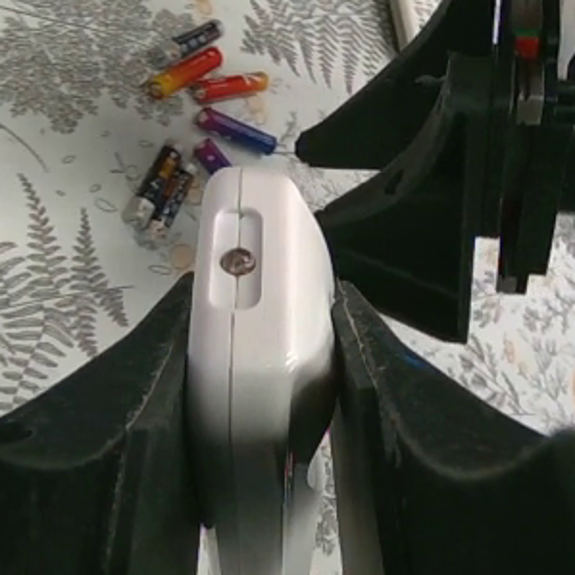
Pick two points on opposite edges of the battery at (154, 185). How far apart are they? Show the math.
Actual size ≈ 3.9 cm
Edges: (132, 223), (179, 146)
Size in the image = √((179 − 132)² + (223 − 146)²) = 90 px
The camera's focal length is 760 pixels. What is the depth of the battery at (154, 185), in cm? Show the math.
Distance = focal length × actual size / size in the image = 760 × 3.9 / 90 = 32.9 cm
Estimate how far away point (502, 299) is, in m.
0.503
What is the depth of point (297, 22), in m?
0.415
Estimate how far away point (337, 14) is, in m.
0.442
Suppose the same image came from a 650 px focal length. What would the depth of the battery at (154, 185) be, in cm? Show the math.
Distance = focal length × actual size / size in the image = 650 × 3.9 / 90 = 28.2 cm
